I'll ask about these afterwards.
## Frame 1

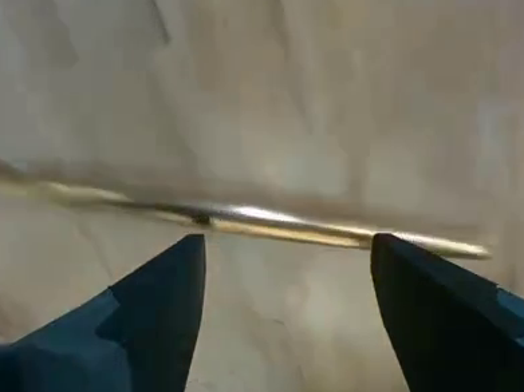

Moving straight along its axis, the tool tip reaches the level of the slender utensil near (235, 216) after 0.010 m.
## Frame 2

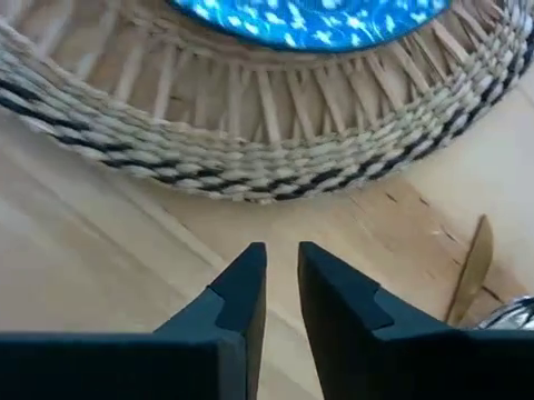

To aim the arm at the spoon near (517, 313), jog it 0.143 m to the right and 0.082 m down.
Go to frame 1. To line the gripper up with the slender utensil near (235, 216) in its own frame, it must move 0.007 m up.
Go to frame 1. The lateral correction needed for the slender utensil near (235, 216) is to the left.
